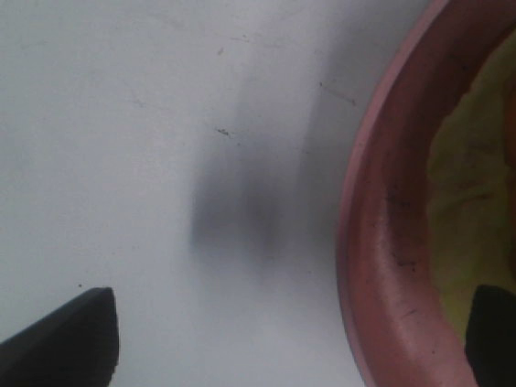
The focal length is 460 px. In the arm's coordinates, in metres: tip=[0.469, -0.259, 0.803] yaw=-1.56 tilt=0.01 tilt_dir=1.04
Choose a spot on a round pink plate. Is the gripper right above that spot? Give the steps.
Round pink plate: pixel (375, 248)
Where the gripper would land: (291, 240)
Offset right in the image ≈ 0.028 m
Offset up in the image ≈ 0.003 m
Image right, in the arm's axes = (cos(yaw), sin(yaw)) = (cos(-1.56), sin(-1.56)) = (0.011, -1.000)
Image up, in the arm's axes = (-sin(yaw), cos(yaw)) = (1.000, 0.011)
Move = offset right · image right + offset up · image up = 0.028 · (0.011, -1.000) + 0.003 · (1.000, 0.011) = (0.003, -0.028) m
New position = tip + move = (0.469, -0.259) + (0.003, -0.028) = (0.472, -0.287) m
Length of the move = √(0.003² + (-0.028)²) = 0.028 m
Lined up (within 0.02 m)? 0.028 ≥ 0.02, so no
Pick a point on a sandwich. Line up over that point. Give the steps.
Sandwich: pixel (512, 175)
Where the gripper would land: (291, 240)
Offset right in the image ≈ 0.057 m
Offset up in the image ≈ 0.036 m
Image right, in the arm's axes = (cos(yaw), sin(yaw)) = (cos(-1.56), sin(-1.56)) = (0.011, -1.000)
Image up, in the arm's axes = (-sin(yaw), cos(yaw)) = (1.000, 0.011)
Move = offset right · image right + offset up · image up = 0.057 · (0.011, -1.000) + 0.036 · (1.000, 0.011) = (0.037, -0.057) m
New position = tip + move = (0.469, -0.259) + (0.037, -0.057) = (0.506, -0.316) m
Length of the move = √(0.037² + (-0.057)²) = 0.068 m
Lined up before the move (within 0.02 m)? 0.068 ≥ 0.02, so no
